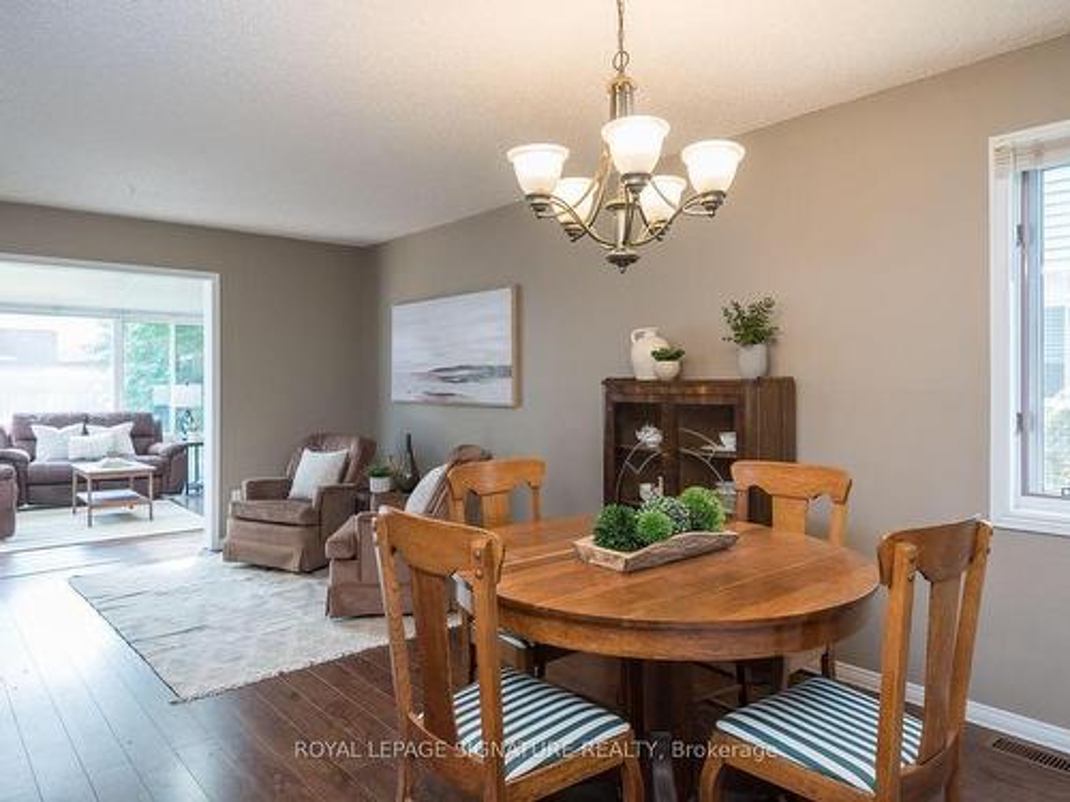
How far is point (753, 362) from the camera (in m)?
3.169
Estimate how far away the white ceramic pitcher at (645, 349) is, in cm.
357.4
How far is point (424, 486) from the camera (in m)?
3.836
